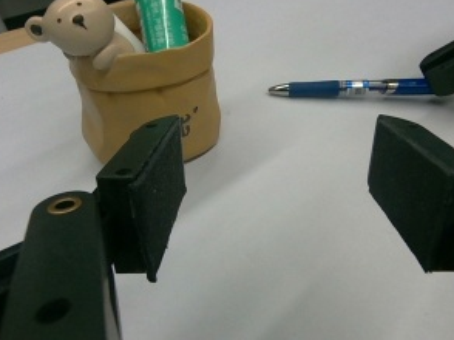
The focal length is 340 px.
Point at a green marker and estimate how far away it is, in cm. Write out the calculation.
Location: (158, 0)
Edge pixels: (139, 12), (181, 3)
Size in the image = √((181 − 139)² + (12 − 3)²) = 43 px
Physical size ≈ 2.3 cm
Depth = focal length × physical size / size in the image = 340 × 2.3 / 43 = 18.2 cm
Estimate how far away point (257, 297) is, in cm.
15.2
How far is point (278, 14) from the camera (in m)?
0.380
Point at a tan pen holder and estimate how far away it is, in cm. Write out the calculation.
Location: (158, 84)
Edge pixels: (80, 91), (213, 79)
Size in the image = √((213 − 80)² + (91 − 79)²) = 134 px
Physical size ≈ 6.9 cm
Depth = focal length × physical size / size in the image = 340 × 6.9 / 134 = 17.5 cm
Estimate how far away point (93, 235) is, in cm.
6.2
